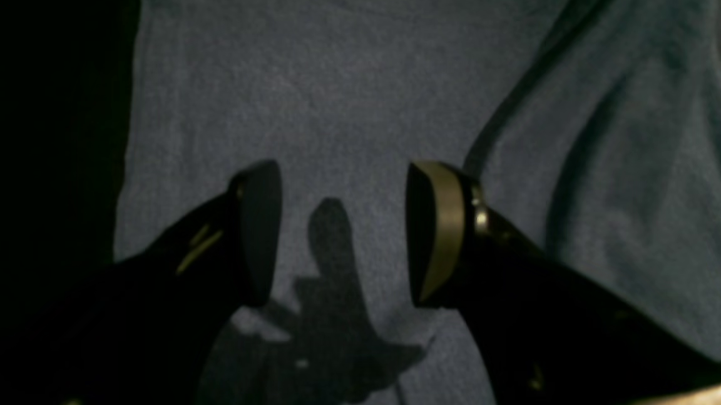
> Identify whichever of the point at (328,14) and the point at (267,145) lies farther from the camera. Tell me briefly.
Farther: the point at (328,14)
> Estimate the camera's range to the black table near (25,138). Tell me briefly.
Roughly 7.0 in.
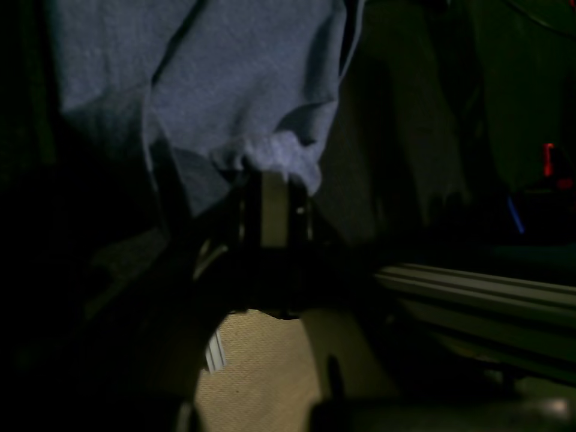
> Identify whichever of the point at (453,273) and the point at (357,137) lies farther from the camera. Tell me briefly.
Farther: the point at (453,273)
> Estimate the camera's range to the point at (414,185). Tell me briefly.
Roughly 13.9 in.
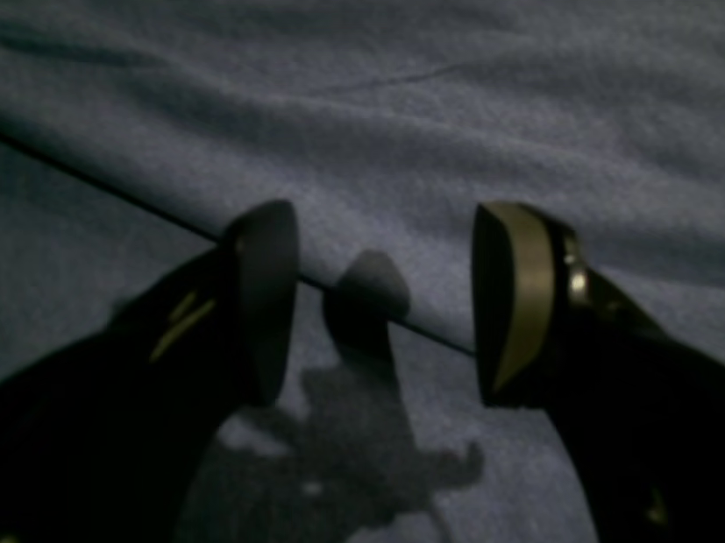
> Identify whichever of the point at (272,497) and the point at (205,186) lies farther from the camera. Tell me briefly.
Farther: the point at (205,186)
> Estimate the camera's range to the point at (352,485). Tell me briefly.
Roughly 6.1 in.
